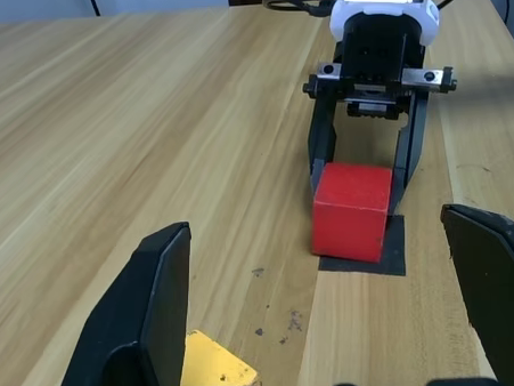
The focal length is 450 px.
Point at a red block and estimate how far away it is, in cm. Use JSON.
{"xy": [351, 196], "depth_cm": 24.8}
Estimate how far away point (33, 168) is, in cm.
39.8
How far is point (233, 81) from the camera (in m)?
0.50
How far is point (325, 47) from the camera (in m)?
0.55
